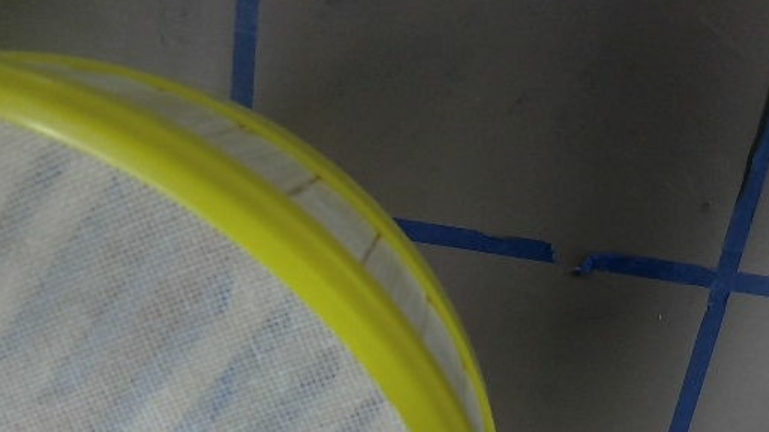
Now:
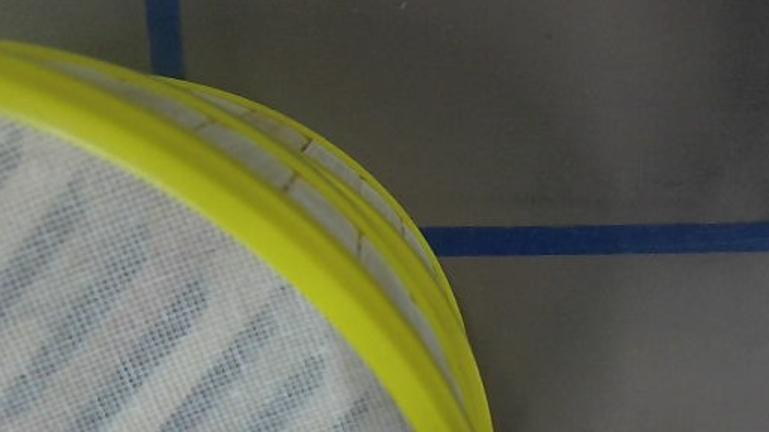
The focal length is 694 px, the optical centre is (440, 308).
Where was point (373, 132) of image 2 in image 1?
out of view
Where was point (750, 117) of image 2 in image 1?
hidden
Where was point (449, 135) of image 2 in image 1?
out of view
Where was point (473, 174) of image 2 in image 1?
out of view
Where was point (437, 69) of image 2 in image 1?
out of view
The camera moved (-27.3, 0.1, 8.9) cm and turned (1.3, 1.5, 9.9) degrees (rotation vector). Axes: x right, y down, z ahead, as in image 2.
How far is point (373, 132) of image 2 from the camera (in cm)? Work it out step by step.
Same point in image 1: out of view, so can't triangulate
Depth by eye: about 21.9 cm
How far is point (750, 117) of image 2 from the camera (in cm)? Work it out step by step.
Same point in image 1: hidden, so can't triangulate
Depth by eye: about 22.4 cm
